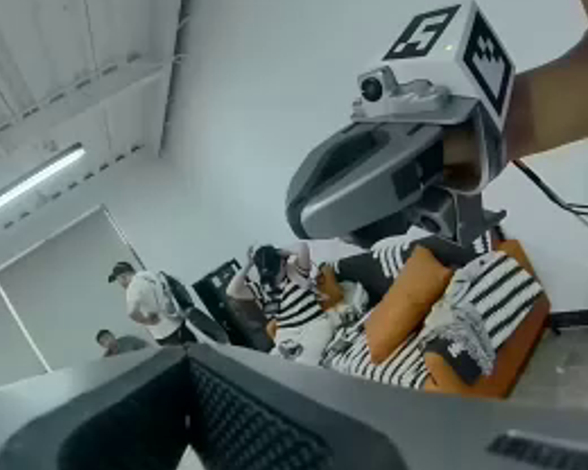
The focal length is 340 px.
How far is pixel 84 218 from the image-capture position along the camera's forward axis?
3.79m

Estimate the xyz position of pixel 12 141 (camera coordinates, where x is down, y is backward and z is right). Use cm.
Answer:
(-63.2, -182.0, -199.2)

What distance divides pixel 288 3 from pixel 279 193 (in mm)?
1621

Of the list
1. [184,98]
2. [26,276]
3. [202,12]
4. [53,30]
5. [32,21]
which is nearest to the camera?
[32,21]

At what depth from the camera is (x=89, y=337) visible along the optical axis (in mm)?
3751

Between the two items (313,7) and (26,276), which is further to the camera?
(26,276)

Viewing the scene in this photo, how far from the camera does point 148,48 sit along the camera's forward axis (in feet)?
7.54

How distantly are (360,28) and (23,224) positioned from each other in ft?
13.88

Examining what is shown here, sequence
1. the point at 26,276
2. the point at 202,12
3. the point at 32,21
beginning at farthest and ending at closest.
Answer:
the point at 26,276 → the point at 202,12 → the point at 32,21

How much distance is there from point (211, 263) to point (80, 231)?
1775 millimetres

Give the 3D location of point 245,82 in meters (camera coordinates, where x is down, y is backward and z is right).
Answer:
(-1.056, -2.219, -0.295)

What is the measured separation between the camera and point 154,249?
4127 mm

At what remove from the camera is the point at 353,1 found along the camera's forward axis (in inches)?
53.54

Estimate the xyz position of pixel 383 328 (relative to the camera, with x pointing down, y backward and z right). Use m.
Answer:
(0.442, -1.697, 0.428)

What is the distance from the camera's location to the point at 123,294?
3.98m

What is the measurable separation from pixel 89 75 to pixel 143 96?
909 millimetres

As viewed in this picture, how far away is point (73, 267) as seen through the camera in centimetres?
370.6

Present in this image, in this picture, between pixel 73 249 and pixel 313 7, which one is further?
pixel 73 249

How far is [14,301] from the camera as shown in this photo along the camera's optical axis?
3333 millimetres

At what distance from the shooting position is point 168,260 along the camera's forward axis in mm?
4180

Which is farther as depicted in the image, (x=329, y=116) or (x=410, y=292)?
(x=329, y=116)

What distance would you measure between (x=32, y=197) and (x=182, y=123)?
1.97m

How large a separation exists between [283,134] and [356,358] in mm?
1480
